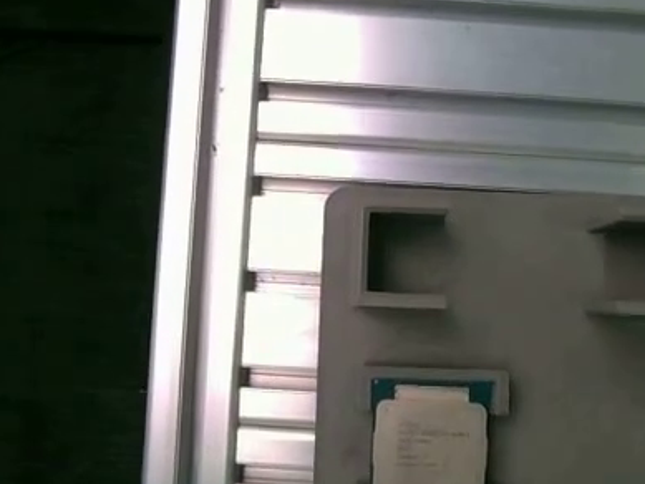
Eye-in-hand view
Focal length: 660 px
### Estimate depth: the cpu at (428, 446).
24.4 centimetres

### Need to know the nearer one: the surface at (461, 115) or the surface at (72, 216).
the surface at (461, 115)

### What's the distance between the cpu at (428, 446) and the surface at (145, 194)?
97.5 centimetres

### Looking at this photo, what's the depth of the surface at (594, 332)?
25.6 centimetres

### How far away from the viewer does the surface at (145, 194) sit?
114.6 centimetres

### What distance separates the surface at (503, 390) from the camera?
24.6 centimetres

### What is the depth value of the surface at (597, 330)?
25.6 centimetres

### Estimate how far from the lens the surface at (310, 468) is.
26.9 centimetres

